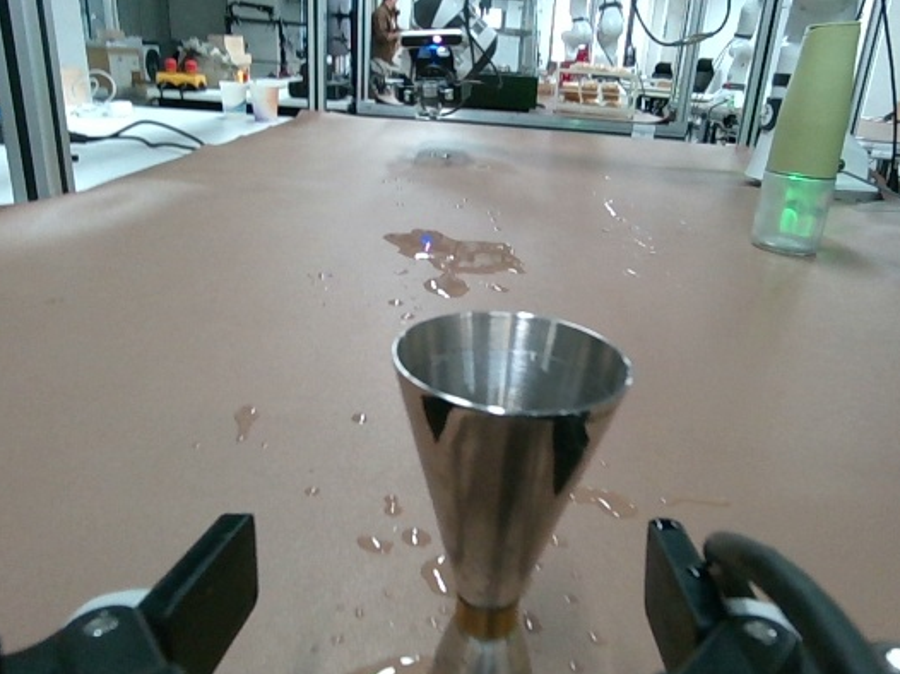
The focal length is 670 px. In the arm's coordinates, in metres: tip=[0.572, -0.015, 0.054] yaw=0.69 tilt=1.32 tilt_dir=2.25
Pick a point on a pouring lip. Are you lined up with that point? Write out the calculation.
Pouring lip: at (580, 409)
Spot straight below the gripper: (451, 552)
Offset right in the picture ≈ 0.024 m
Offset up in the picture ≈ -0.028 m (measured in the arm's xy plane; from this camera angle, the point appears above the landing spot)
Picture right, in the arm's axes = (cos(yaw), sin(yaw)) = (cos(0.69), sin(0.69)) = (0.771, 0.637)
Picture up, in the arm's axes = (-sin(yaw), cos(yaw)) = (-0.637, 0.771)
Move = offset right · picture right + offset up · picture up = 0.024 · (0.771, 0.637) + (-0.028) · (-0.637, 0.771) = (0.036, -0.006) m
Goal = tip + move = (0.572, -0.015) + (0.036, -0.006) = (0.608, -0.021) m
Distance to move = √(0.036² + (-0.006)²) = 0.036 m
Lined up (within 0.02 m)? 0.036 ≥ 0.02, so no
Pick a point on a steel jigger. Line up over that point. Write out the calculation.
Steel jigger: at (512, 396)
Spot straight below the gripper: (451, 552)
Offset right in the picture ≈ 0.013 m
Offset up in the picture ≈ -0.002 m
Picture right, in the arm's axes = (cos(yaw), sin(yaw)) = (cos(0.69), sin(0.69)) = (0.771, 0.637)
Picture up, in the arm's axes = (-sin(yaw), cos(yaw)) = (-0.637, 0.771)
Move = offset right · picture right + offset up · picture up = 0.013 · (0.771, 0.637) + (-0.002) · (-0.637, 0.771) = (0.011, 0.007) m
Goal = tip + move = (0.572, -0.015) + (0.011, 0.007) = (0.583, -0.008) m
Distance to move = √(0.011² + 0.007²) = 0.013 m
Lined up already (within 0.02 m)? 0.013 < 0.02, so yes
